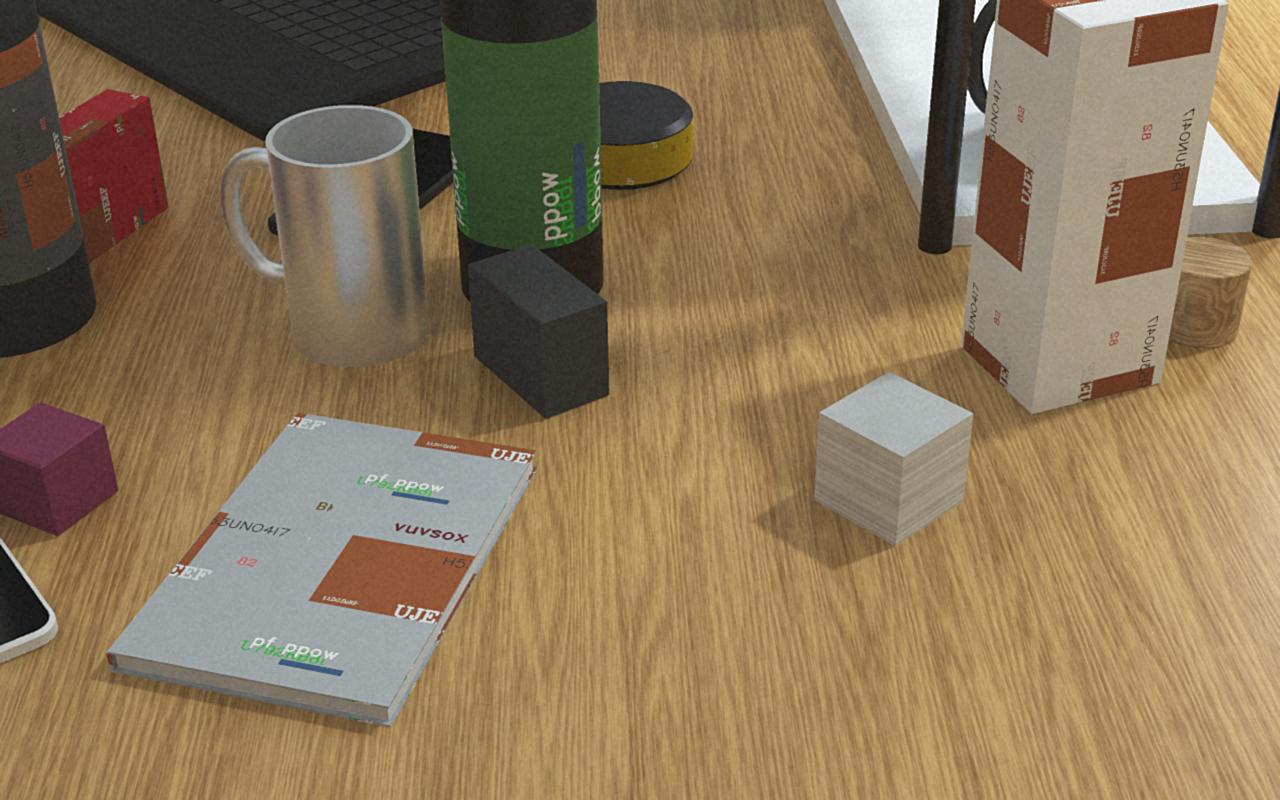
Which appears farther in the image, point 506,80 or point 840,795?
point 506,80

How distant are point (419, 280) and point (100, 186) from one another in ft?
0.685

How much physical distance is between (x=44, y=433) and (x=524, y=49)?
11.00 inches

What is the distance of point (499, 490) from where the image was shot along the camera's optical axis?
777mm

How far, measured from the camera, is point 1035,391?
0.833 meters

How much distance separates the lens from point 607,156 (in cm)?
102.6

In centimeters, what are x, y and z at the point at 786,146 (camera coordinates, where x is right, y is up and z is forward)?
(8.9, 15.5, 108.8)

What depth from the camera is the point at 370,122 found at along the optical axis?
88.0cm

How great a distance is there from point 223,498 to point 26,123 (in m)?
0.211

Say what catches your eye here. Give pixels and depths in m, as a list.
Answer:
- book (330,569): 0.733 m
- cube (53,468): 0.755 m

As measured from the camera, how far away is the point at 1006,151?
2.663 ft

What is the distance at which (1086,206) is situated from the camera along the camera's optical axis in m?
0.786

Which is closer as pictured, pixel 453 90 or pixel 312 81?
pixel 453 90

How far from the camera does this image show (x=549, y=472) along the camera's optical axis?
0.806m

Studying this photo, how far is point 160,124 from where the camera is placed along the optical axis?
112.3 cm

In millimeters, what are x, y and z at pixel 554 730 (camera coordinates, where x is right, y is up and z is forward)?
(-32, -124, 668)

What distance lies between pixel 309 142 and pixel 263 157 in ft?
0.082

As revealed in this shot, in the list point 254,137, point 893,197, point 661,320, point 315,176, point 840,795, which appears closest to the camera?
point 840,795
